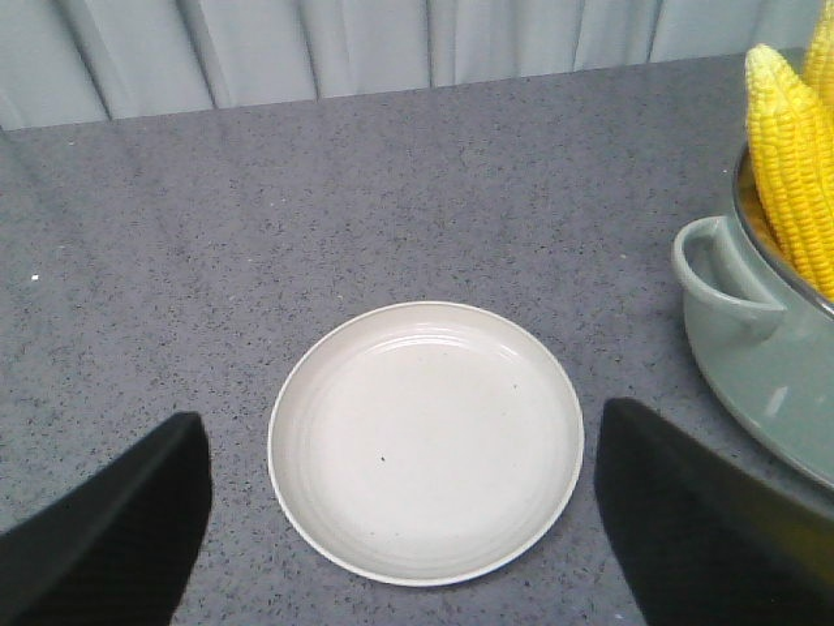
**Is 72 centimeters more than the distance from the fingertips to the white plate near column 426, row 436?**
yes

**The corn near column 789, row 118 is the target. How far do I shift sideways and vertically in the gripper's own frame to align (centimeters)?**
To line the gripper up with the corn near column 789, row 118 in its own frame, it should move 20.2 centimeters to the right and 2.9 centimeters up.

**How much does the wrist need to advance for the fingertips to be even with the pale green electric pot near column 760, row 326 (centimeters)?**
It's 19.8 centimeters.

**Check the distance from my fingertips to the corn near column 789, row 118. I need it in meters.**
I estimate 0.314 meters.

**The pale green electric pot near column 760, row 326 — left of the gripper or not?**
no

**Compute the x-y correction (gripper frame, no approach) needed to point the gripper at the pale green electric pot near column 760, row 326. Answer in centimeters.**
You'd move 18.6 centimeters to the right and 7.0 centimeters down.

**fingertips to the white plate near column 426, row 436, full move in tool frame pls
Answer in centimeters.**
In gripper coordinates, the offset from the fingertips to the white plate near column 426, row 436 is 1.9 centimeters to the right, 17.1 centimeters down and 24.8 centimeters forward.

